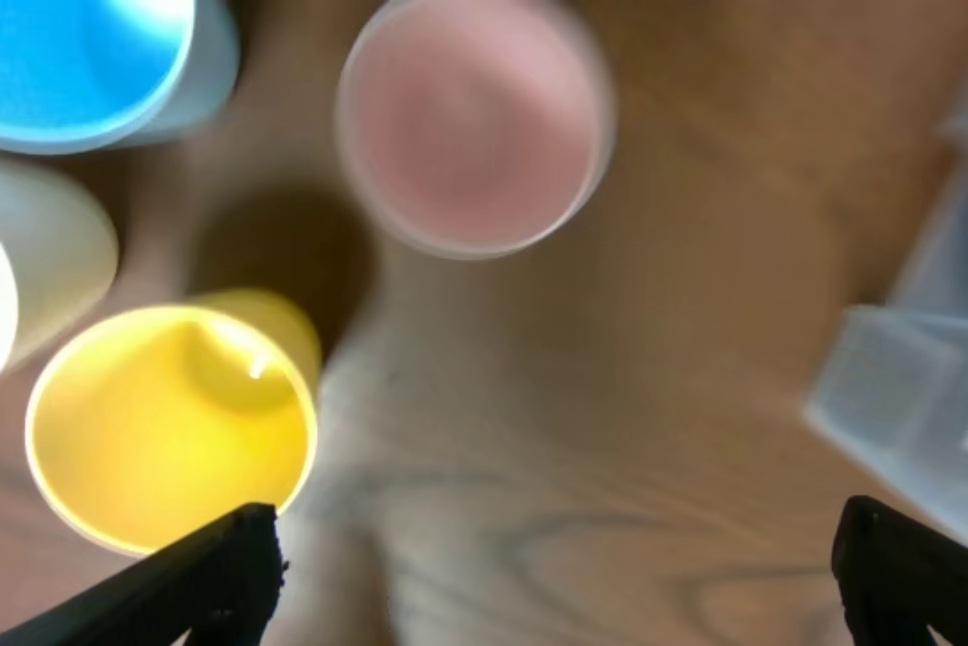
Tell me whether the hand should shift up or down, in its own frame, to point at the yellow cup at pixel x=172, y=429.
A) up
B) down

B)

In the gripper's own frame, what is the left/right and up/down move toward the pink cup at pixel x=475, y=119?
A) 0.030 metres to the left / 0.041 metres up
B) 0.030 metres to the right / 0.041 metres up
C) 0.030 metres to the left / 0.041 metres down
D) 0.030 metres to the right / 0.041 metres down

A)

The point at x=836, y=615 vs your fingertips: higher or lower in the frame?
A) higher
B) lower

B)

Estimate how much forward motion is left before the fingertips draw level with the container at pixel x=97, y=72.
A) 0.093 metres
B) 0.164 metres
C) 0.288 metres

B)

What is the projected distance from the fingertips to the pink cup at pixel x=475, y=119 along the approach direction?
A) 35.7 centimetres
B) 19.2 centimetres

B)

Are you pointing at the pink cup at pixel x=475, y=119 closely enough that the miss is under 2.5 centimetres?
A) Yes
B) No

B)

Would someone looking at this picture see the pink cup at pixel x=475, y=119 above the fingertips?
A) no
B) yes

B)

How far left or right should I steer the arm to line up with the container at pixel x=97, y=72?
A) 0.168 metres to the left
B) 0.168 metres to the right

A)

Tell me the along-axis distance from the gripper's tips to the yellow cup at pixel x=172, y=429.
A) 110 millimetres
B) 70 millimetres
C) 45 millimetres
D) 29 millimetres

A)

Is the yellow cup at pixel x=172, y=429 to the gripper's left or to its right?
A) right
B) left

B)

